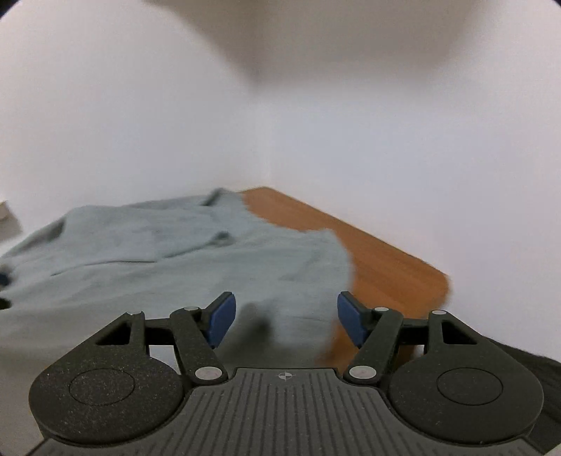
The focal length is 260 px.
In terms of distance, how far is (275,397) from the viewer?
0.162 feet

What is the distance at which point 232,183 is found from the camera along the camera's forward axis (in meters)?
0.536

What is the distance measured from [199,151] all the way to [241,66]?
195 millimetres

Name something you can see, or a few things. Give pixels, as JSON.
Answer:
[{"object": "wooden tabletop", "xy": [368, 253]}]

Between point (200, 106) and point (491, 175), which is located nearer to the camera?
point (491, 175)

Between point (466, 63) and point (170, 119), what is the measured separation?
0.474 meters

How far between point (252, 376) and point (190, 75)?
50.9cm

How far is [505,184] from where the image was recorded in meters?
0.202

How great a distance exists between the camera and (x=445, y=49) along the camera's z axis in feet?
0.634

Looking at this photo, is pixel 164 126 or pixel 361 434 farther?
pixel 164 126

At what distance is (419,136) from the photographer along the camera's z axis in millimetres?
273

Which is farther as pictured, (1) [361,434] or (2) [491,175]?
(2) [491,175]

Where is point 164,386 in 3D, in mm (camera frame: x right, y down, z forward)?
(-28, 35, 50)

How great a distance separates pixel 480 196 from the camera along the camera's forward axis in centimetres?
23.0

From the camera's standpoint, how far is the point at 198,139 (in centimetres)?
46.2

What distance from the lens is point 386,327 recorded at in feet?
0.250

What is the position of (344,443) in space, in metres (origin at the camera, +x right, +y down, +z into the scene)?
(0.011, 0.039, 0.037)

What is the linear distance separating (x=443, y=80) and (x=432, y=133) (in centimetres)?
6.8
